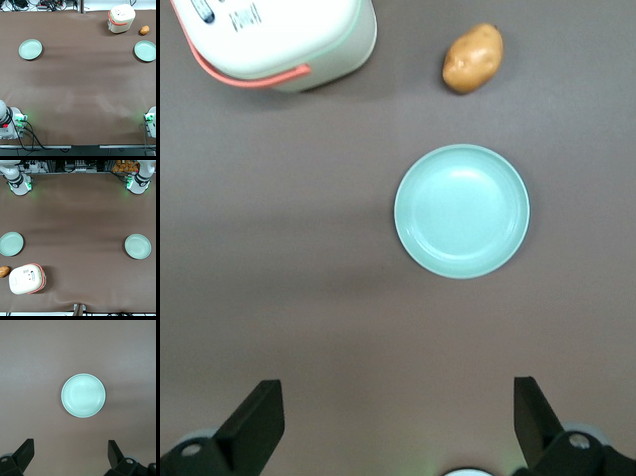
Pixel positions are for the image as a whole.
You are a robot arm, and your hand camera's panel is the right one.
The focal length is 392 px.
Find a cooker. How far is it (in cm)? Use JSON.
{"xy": [280, 36], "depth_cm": 40.3}
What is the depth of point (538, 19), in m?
0.534
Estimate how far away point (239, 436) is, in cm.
10.5
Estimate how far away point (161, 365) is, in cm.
68.1
